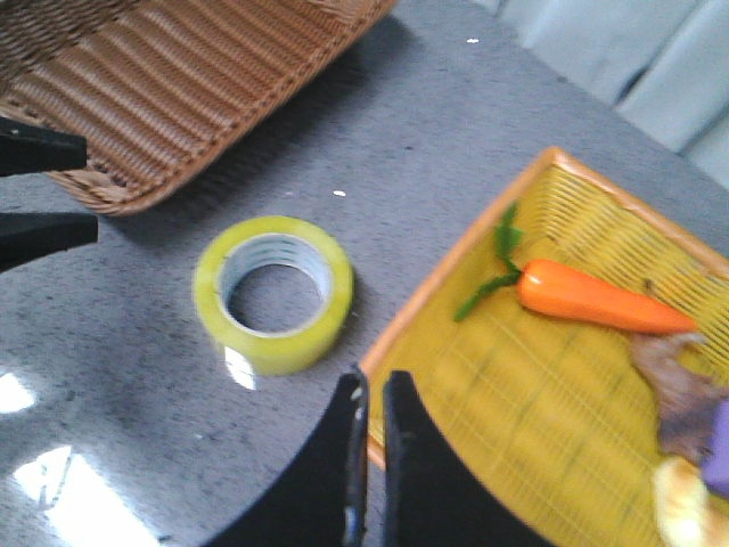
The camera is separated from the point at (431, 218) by 19.3 inches.
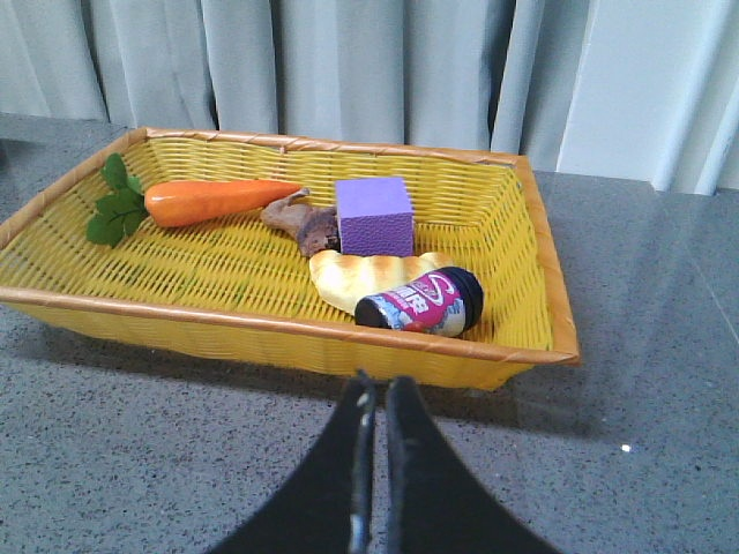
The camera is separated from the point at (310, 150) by 21.9 inches.
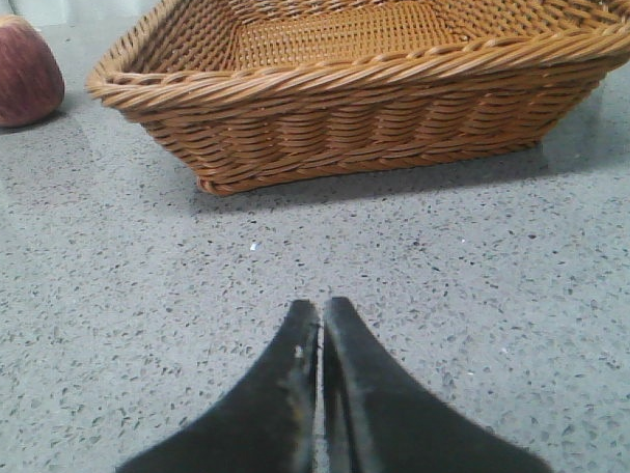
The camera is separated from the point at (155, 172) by 11.2 inches.
